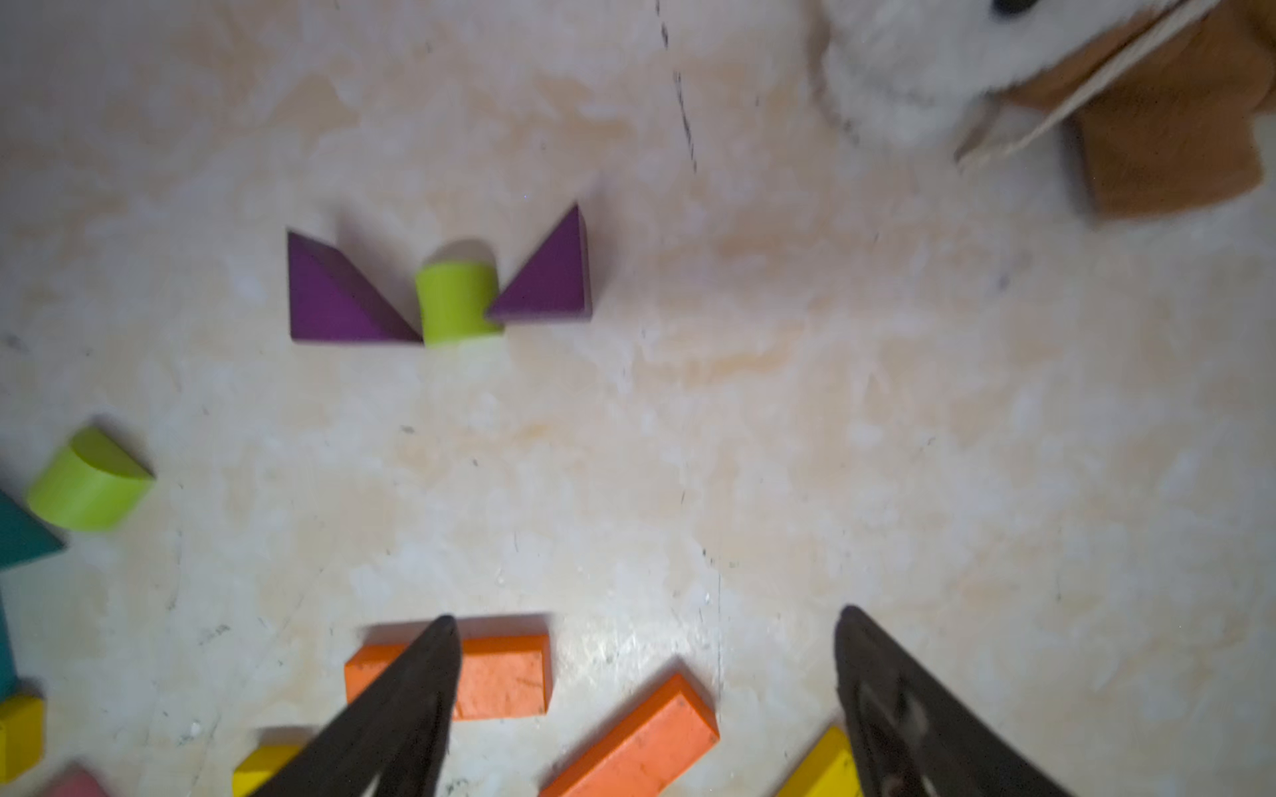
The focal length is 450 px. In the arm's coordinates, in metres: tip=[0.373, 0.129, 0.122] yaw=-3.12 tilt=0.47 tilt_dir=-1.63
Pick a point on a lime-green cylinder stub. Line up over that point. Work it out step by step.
Lime-green cylinder stub: at (458, 286)
Spot straight below the gripper: (632, 509)
Offset right in the picture ≈ -0.076 m
Offset up in the picture ≈ 0.094 m
Picture right, in the arm's axes = (cos(yaw), sin(yaw)) = (cos(-3.12), sin(-3.12)) = (-1.000, -0.022)
Picture up, in the arm's axes = (-sin(yaw), cos(yaw)) = (0.022, -1.000)
Move = offset right × picture right + offset up × picture up = -0.076 × (-1.000, -0.022) + 0.094 × (0.022, -1.000) = (0.078, -0.092) m
Target = tip + move = (0.373, 0.129) + (0.078, -0.092) = (0.451, 0.037) m
Distance to move = √(0.078² + (-0.092)²) = 0.121 m
Lined up before moving (within 0.02 m)? 0.121 ≥ 0.02, so no
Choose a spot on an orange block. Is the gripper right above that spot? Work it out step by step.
Orange block: at (666, 734)
Spot straight below the gripper: (632, 509)
Offset right in the picture ≈ 0.016 m
Offset up in the picture ≈ -0.093 m
Picture right, in the arm's axes = (cos(yaw), sin(yaw)) = (cos(-3.12), sin(-3.12)) = (-1.000, -0.022)
Picture up, in the arm's axes = (-sin(yaw), cos(yaw)) = (0.022, -1.000)
Move = offset right × picture right + offset up × picture up = 0.016 × (-1.000, -0.022) + (-0.093) × (0.022, -1.000) = (-0.018, 0.093) m
Target = tip + move = (0.373, 0.129) + (-0.018, 0.093) = (0.355, 0.222) m
Distance to move = √((-0.018)² + 0.093²) = 0.095 m
Lined up (within 0.02 m)? 0.095 ≥ 0.02, so no
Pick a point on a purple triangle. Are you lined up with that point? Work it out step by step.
Purple triangle: at (547, 294)
Spot straight below the gripper: (632, 509)
Offset right in the picture ≈ -0.035 m
Offset up in the picture ≈ 0.088 m
Picture right, in the arm's axes = (cos(yaw), sin(yaw)) = (cos(-3.12), sin(-3.12)) = (-1.000, -0.022)
Picture up, in the arm's axes = (-sin(yaw), cos(yaw)) = (0.022, -1.000)
Move = offset right × picture right + offset up × picture up = -0.035 × (-1.000, -0.022) + 0.088 × (0.022, -1.000) = (0.037, -0.087) m
Target = tip + move = (0.373, 0.129) + (0.037, -0.087) = (0.410, 0.042) m
Distance to move = √(0.037² + (-0.087)²) = 0.095 m
Lined up (within 0.02 m)? 0.095 ≥ 0.02, so no
